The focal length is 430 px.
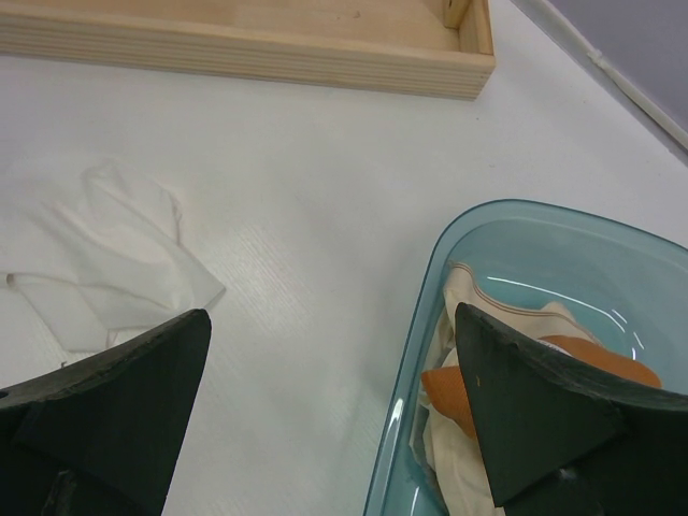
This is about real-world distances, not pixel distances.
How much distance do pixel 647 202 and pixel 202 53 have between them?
0.493 meters

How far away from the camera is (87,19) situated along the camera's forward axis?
384mm

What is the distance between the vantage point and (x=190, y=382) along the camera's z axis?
0.433ft

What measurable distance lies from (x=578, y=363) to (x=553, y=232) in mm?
289

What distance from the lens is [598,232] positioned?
0.341m

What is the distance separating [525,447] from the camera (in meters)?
0.091

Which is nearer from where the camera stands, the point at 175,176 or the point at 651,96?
the point at 175,176

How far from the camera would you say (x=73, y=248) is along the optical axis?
36.3cm

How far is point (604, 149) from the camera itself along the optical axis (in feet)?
1.555

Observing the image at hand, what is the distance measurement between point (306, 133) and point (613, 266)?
1.011 ft

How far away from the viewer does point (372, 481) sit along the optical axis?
0.913 ft

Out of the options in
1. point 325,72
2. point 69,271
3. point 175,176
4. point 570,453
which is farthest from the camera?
point 325,72

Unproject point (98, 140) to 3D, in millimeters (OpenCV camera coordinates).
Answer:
(-238, -116, 404)

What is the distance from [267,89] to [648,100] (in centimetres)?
45.3

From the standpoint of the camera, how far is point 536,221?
344 millimetres

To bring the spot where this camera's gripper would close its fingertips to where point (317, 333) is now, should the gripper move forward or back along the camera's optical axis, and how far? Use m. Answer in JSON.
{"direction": "forward", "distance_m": 0.221}

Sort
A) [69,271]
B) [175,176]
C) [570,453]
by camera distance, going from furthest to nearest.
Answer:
[175,176]
[69,271]
[570,453]

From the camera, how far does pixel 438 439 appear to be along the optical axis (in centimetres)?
30.7

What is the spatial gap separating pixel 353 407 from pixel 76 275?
259mm

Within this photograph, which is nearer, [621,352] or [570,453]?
[570,453]

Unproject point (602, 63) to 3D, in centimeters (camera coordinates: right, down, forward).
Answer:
(32.0, -24.6, 52.4)

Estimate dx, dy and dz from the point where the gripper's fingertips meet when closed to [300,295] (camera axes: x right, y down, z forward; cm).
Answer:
(-3.5, 1.1, 23.0)

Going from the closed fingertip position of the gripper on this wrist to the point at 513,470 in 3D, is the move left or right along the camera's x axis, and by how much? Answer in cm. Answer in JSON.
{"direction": "right", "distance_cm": 4.4}

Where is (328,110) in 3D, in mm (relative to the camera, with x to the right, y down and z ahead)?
(-19, -159, 446)

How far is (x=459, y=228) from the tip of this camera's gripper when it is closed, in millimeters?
214

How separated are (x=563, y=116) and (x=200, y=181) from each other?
0.405 metres

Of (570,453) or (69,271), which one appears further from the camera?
(69,271)
